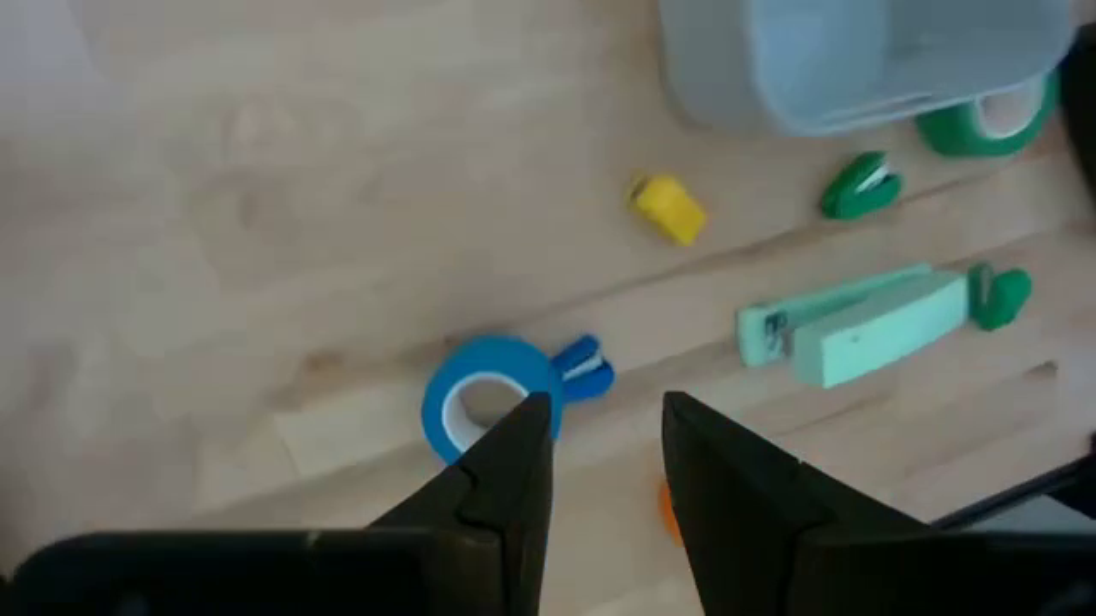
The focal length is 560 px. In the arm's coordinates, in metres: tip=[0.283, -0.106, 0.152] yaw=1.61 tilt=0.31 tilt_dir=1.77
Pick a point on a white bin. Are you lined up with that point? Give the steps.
White bin: pixel (805, 67)
Going straight down, the gripper lands at: (470, 255)
Offset right in the picture ≈ 0.171 m
Offset up in the picture ≈ 0.087 m
Picture right, in the arm's axes = (cos(yaw), sin(yaw)) = (cos(1.61), sin(1.61)) = (-0.039, 0.999)
Picture up, in the arm's axes = (-sin(yaw), cos(yaw)) = (-0.999, -0.039)
Move = offset right × picture right + offset up × picture up = 0.171 × (-0.039, 0.999) + 0.087 × (-0.999, -0.039) = (-0.094, 0.167) m
New position = tip + move = (0.283, -0.106) + (-0.094, 0.167) = (0.189, 0.061) m
Distance to move = √((-0.094)² + 0.167²) = 0.192 m
Lined up (within 0.02 m)? 0.192 ≥ 0.02, so no
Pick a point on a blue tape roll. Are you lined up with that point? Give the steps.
Blue tape roll: pixel (504, 360)
Going straight down, the gripper lands at: (470, 255)
Offset right in the picture ≈ 0.007 m
Offset up in the picture ≈ -0.041 m
Picture right, in the arm's axes = (cos(yaw), sin(yaw)) = (cos(1.61), sin(1.61)) = (-0.039, 0.999)
Picture up, in the arm's axes = (-sin(yaw), cos(yaw)) = (-0.999, -0.039)
Move = offset right × picture right + offset up × picture up = 0.007 × (-0.039, 0.999) + (-0.041) × (-0.999, -0.039) = (0.041, 0.009) m
New position = tip + move = (0.283, -0.106) + (0.041, 0.009) = (0.324, -0.097) m
Distance to move = √(0.041² + 0.009²) = 0.042 m
Lined up (within 0.02 m)? 0.042 ≥ 0.02, so no
